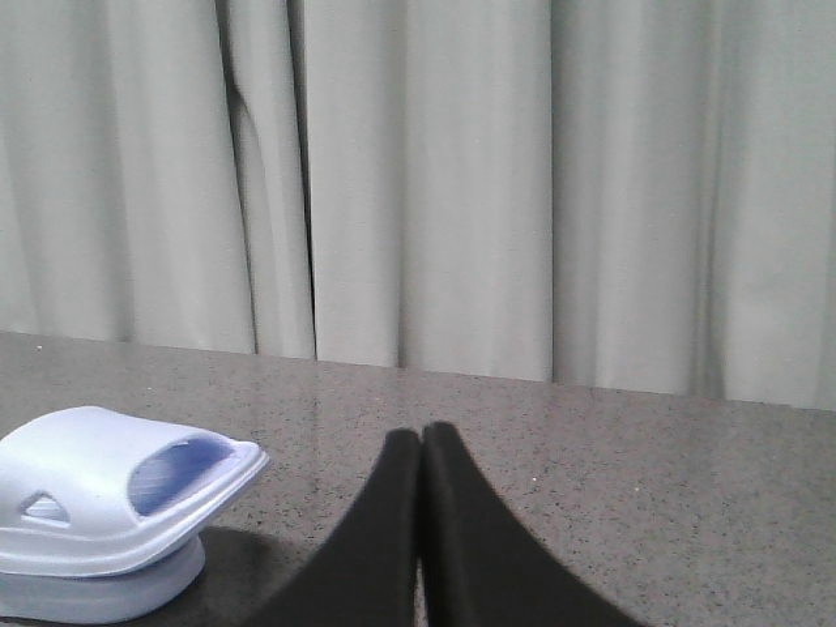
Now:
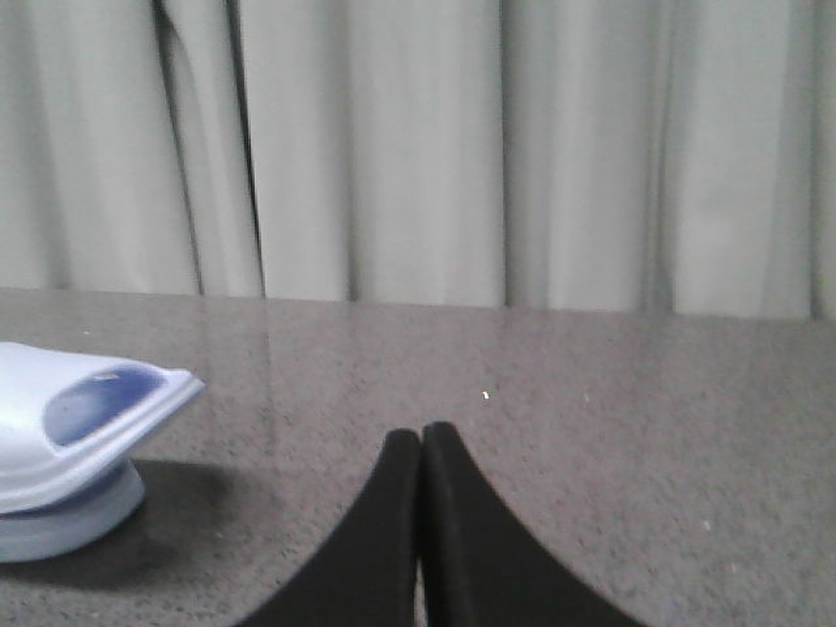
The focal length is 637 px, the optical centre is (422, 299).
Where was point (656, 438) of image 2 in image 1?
[708, 536]
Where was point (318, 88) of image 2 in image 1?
[380, 166]
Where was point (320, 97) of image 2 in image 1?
[382, 175]
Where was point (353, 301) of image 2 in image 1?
[401, 367]
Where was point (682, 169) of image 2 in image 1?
[734, 257]
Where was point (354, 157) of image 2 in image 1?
[410, 230]
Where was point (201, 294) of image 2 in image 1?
[257, 354]
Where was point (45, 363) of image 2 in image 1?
[128, 433]
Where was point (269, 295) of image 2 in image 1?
[321, 358]
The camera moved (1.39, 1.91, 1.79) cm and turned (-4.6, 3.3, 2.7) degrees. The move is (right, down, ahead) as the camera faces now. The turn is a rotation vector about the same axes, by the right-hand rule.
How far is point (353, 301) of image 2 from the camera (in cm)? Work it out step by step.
Match in image 1: (401, 367)
Lens distortion: small
Corrected for the turn = (401, 367) rotated by (4.6, -3.3, -2.7) degrees = (366, 318)
Shift in y = 318 - 301 = 17 px
Pixels from centre = 318 - 299 = 19 px
Depth = (focal length · move down - pixels from centre · move ahead) / shift = (637 · 1.91 - 19 · 1.79) / 17 = (1216.67 - 34.01) / 17 = 1182.66 / 17 = 69.6 cm
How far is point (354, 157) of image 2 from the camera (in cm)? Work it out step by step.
Match in image 1: (410, 230)
Lens distortion: small
Corrected for the turn = (410, 230) rotated by (4.6, -3.3, -2.7) degrees = (368, 179)
Shift in y = 179 - 157 = 22 px
Pixels from centre = 179 - 299 = -120 px
Depth = (focal length · move down - pixels from centre · move ahead) / shift = (637 · 1.91 - (-120) · 1.79) / 22 = (1216.67 - (-214.8)) / 22 = 1431.47 / 22 = 65.1 cm
